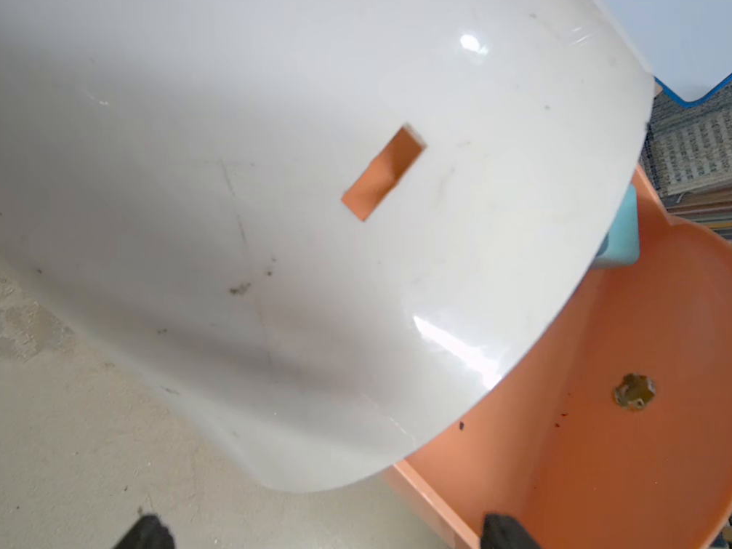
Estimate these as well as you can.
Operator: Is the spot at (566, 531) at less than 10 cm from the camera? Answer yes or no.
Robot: No.
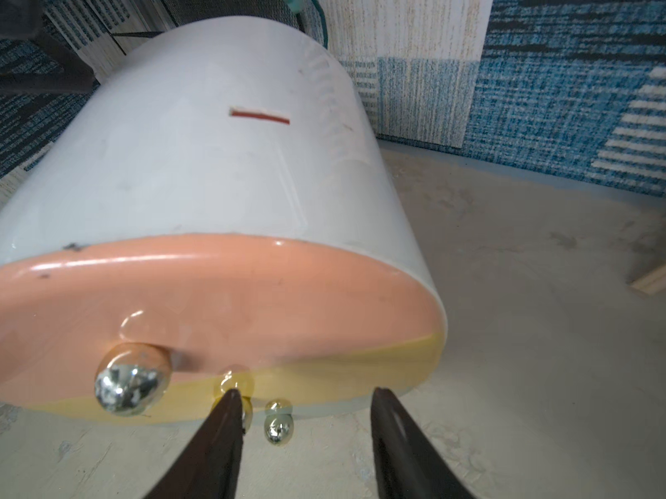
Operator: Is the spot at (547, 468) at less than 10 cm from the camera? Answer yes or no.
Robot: No.
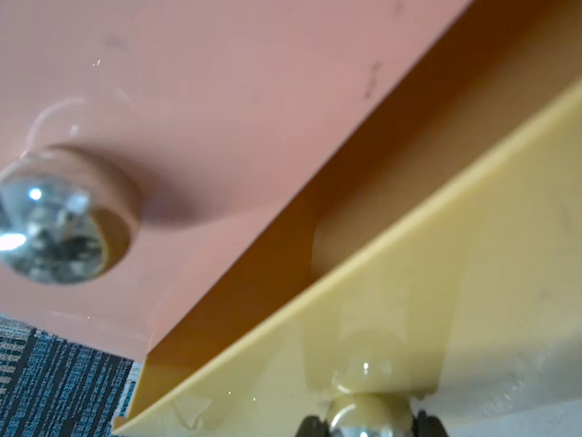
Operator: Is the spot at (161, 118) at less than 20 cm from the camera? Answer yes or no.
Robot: Yes.
